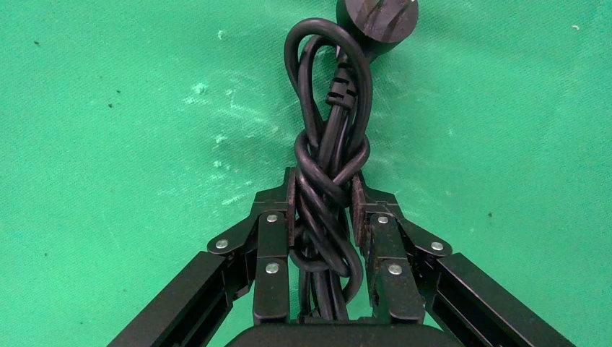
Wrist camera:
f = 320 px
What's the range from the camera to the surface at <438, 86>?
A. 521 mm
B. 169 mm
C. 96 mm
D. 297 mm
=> B
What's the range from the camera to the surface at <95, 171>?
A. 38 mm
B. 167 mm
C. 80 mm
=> B
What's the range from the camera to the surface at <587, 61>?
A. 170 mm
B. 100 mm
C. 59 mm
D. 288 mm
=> A
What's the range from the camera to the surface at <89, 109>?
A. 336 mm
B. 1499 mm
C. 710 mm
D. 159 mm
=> D
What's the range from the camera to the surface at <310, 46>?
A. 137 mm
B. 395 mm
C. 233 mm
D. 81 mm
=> A
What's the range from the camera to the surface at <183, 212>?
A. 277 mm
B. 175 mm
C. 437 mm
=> B
